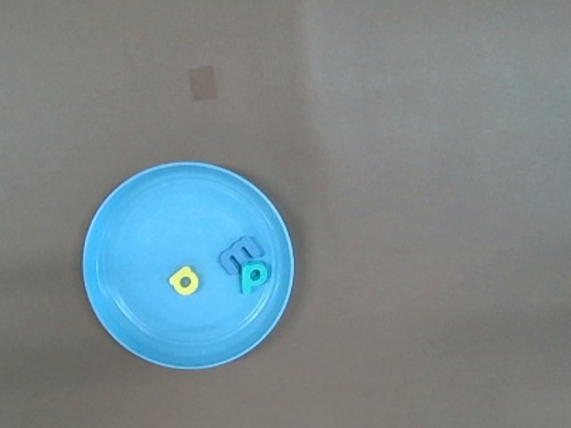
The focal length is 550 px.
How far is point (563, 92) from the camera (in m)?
0.517
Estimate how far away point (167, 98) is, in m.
0.515
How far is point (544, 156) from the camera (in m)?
0.526
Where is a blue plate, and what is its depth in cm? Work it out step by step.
Position in the image: (130, 315)
Endpoints: (82, 266), (294, 266)
Span in pixels = 294 − 82 = 212 px
Physical span ≈ 19.9 cm
Distance = focal length × physical span ÷ span in pixels = 550 × 19.9 ÷ 212 = 51.6 cm
